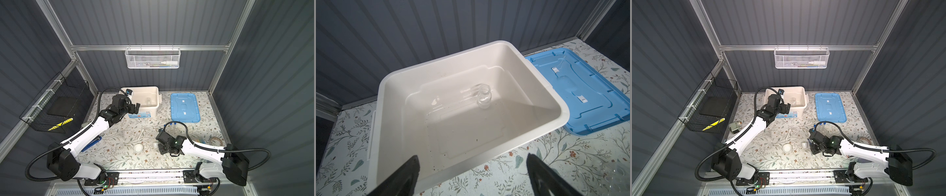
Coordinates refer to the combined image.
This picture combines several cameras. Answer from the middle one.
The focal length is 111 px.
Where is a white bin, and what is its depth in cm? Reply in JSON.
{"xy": [502, 47], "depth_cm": 29.4}
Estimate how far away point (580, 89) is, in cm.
39.8
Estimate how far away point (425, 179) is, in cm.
14.8
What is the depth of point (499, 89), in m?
0.39
